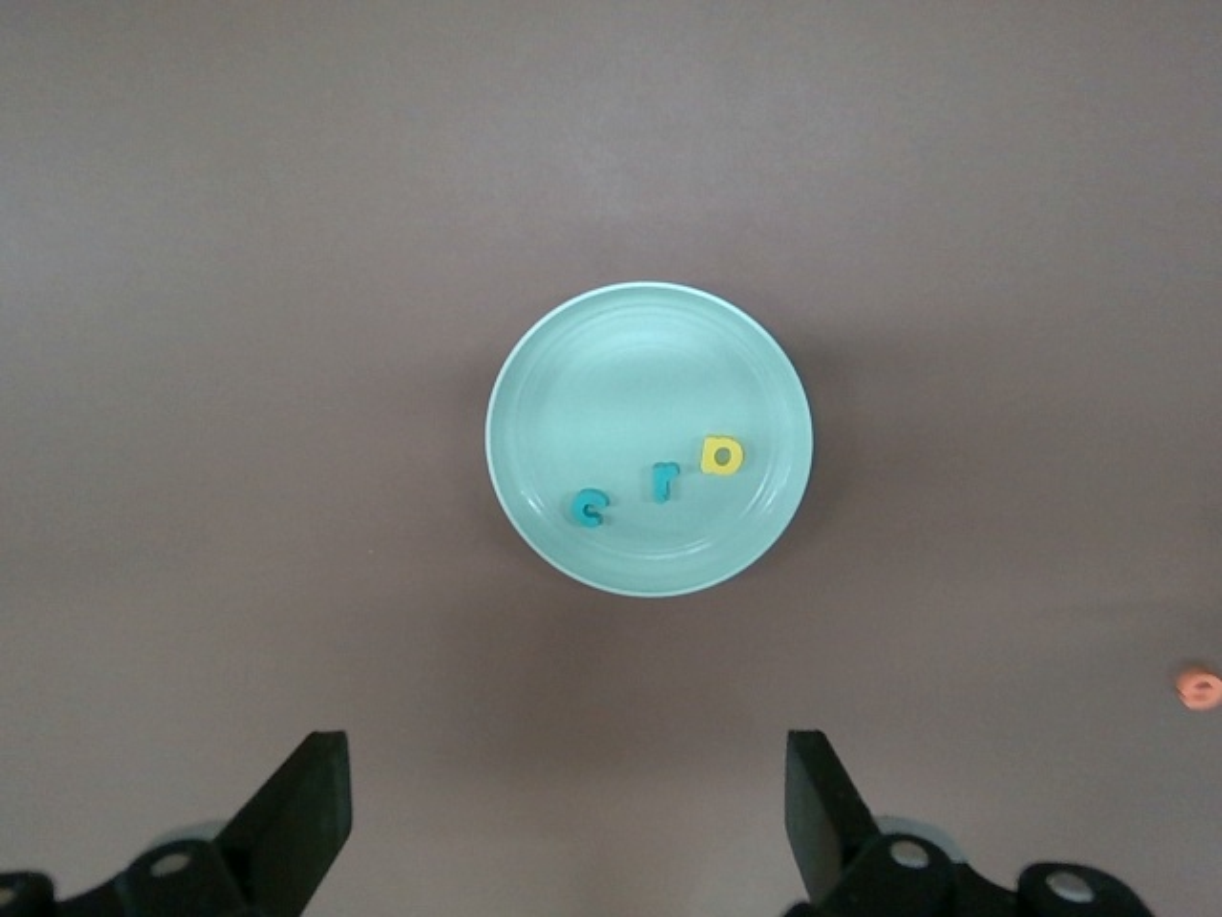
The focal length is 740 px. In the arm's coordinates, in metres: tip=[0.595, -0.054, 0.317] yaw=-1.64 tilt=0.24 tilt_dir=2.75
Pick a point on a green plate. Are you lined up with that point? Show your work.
Green plate: at (554, 384)
Where the gripper would land: (639, 407)
Error right in the image ≈ -0.052 m
Error up in the image ≈ 0.015 m
Image right, in the arm's axes = (cos(yaw), sin(yaw)) = (cos(-1.64), sin(-1.64)) = (-0.069, -0.998)
Image up, in the arm's axes = (-sin(yaw), cos(yaw)) = (0.998, -0.069)
Move = error right * image right + error up * image up = -0.052 * (-0.069, -0.998) + 0.015 * (0.998, -0.069) = (0.019, 0.051) m
Goal = tip + move = (0.595, -0.054) + (0.019, 0.051) = (0.614, -0.003) m
Length of the move = sqrt(0.019^2 + 0.051^2) = 0.054 m
Lined up (within 0.02 m)? 0.054 >= 0.02, so no
